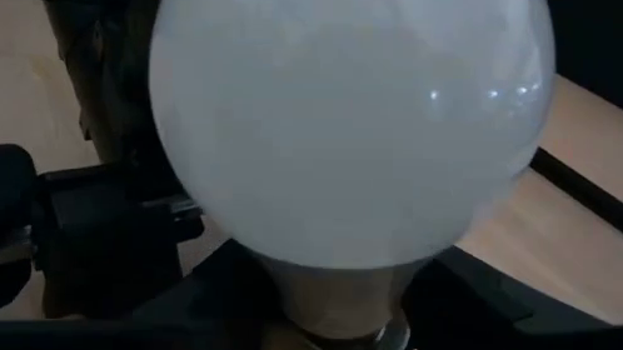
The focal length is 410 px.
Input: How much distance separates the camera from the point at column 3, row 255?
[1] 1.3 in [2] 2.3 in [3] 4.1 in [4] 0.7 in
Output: 3
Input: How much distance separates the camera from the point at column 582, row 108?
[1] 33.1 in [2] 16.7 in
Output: 1
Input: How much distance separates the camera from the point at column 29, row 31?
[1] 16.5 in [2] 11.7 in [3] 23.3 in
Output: 2
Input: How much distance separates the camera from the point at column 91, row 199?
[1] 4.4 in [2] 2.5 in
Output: 1
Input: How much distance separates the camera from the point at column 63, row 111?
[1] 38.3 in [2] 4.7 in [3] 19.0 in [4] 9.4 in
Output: 4
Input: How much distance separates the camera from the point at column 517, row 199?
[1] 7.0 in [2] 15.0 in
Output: 2
